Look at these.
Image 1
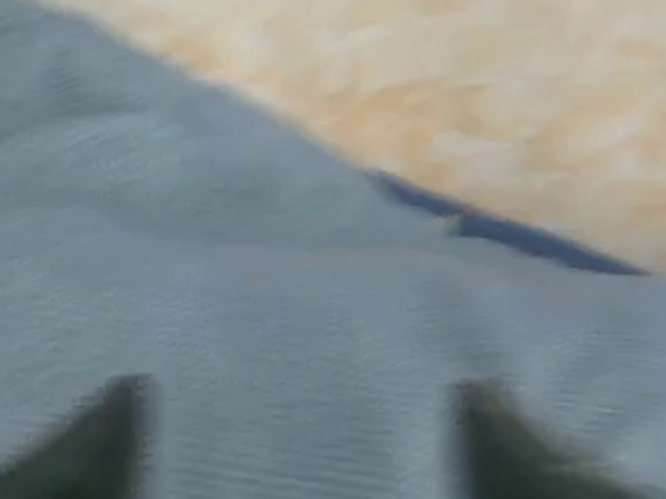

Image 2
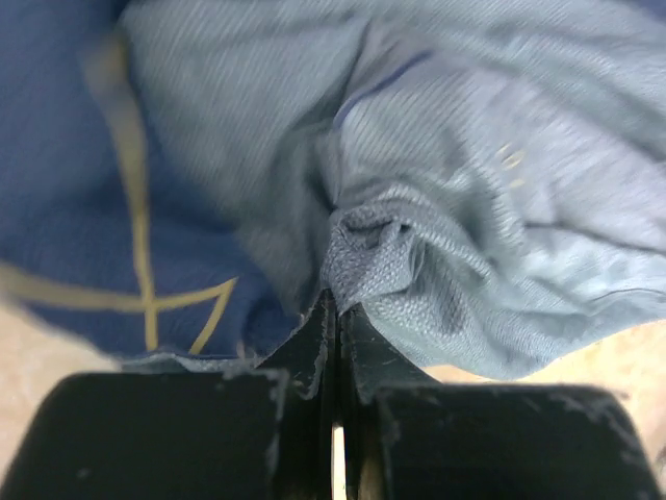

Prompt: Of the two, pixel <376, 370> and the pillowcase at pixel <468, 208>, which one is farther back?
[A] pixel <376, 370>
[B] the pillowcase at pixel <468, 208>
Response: [B] the pillowcase at pixel <468, 208>

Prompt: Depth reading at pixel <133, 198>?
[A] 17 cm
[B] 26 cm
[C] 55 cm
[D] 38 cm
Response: [A] 17 cm

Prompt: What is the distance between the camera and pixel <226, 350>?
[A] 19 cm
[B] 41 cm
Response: [A] 19 cm

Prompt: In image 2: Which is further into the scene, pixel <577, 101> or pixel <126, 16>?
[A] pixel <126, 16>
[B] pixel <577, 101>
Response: [B] pixel <577, 101>

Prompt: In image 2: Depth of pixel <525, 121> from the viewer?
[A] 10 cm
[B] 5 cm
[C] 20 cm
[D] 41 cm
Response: [C] 20 cm

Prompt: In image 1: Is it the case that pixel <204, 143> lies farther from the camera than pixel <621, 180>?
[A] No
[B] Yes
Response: [A] No

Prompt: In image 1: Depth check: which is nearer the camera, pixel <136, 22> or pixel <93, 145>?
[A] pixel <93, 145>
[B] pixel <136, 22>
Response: [A] pixel <93, 145>

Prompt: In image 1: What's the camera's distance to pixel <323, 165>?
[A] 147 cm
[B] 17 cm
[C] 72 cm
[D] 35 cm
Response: [D] 35 cm

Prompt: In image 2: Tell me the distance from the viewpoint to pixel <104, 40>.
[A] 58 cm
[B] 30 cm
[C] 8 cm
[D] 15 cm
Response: [D] 15 cm

